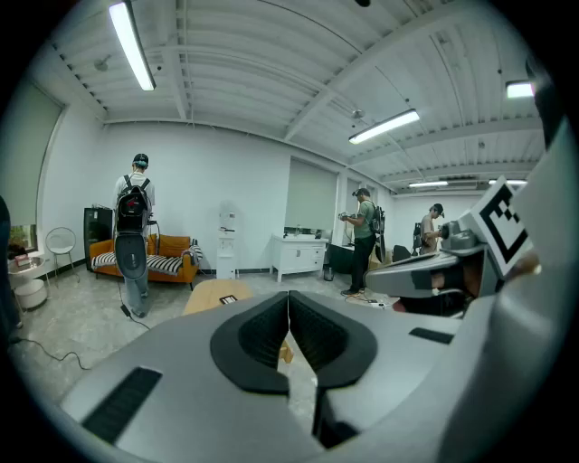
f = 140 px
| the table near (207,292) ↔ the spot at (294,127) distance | 2.63 meters. |
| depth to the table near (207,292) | 0.94 meters. |
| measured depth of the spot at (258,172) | 2.46 meters. |
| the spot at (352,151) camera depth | 2.93 meters. |
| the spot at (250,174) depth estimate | 2.39 meters. |
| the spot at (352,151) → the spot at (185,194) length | 3.69 meters. |
